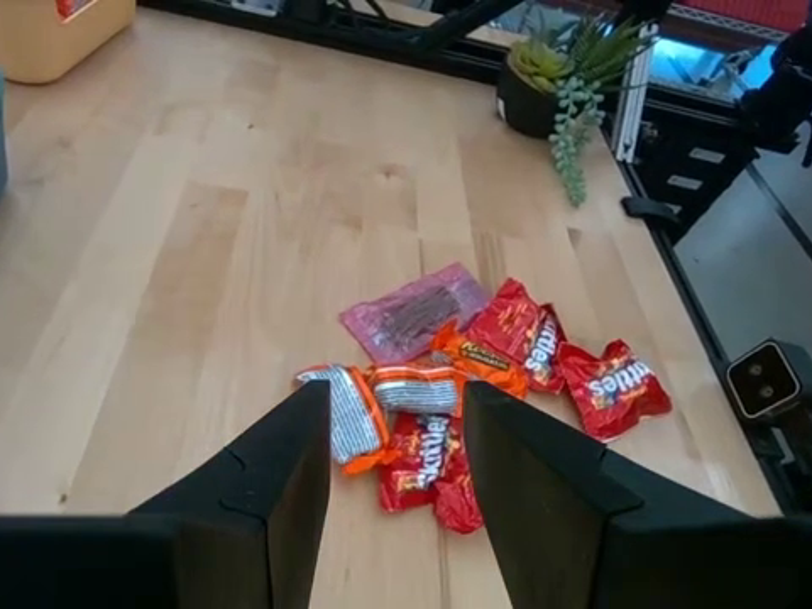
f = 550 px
If this photo were flipped top-to-bottom, which side of the pinkish-mauve packet located at column 395, row 322 would the red candy packet located at column 613, row 383 be on: left or right? -> right
Dragging a cursor across the photo from the right edge to the left edge, which would it pass first, the pinkish-mauve packet located at column 395, row 322 or the red candy packet located at column 613, row 383? -> the red candy packet
